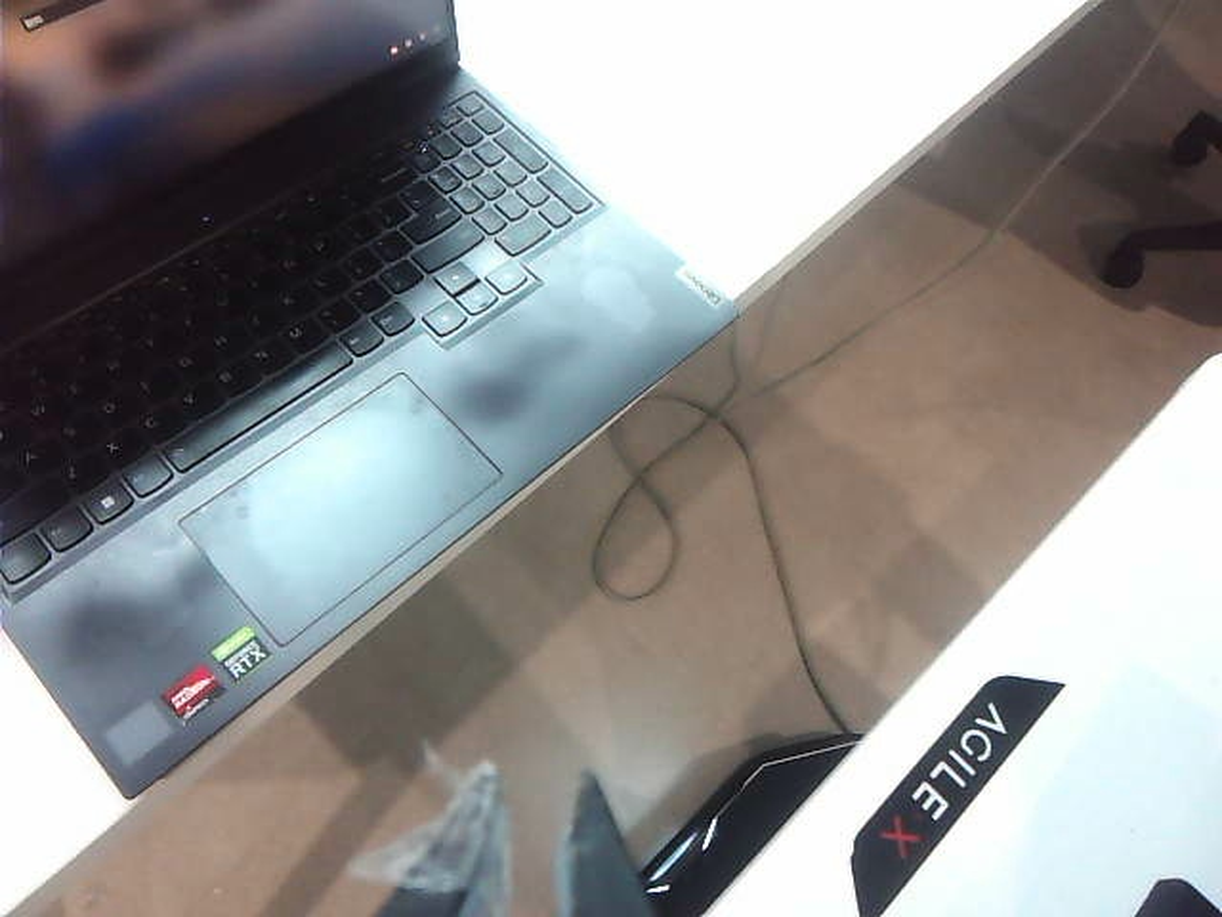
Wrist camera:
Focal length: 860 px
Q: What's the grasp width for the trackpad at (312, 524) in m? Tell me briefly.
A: I'd say 0.073 m.
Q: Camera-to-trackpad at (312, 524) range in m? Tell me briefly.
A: Somewhere near 0.384 m.
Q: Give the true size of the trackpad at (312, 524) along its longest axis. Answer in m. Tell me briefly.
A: Maybe 0.118 m.
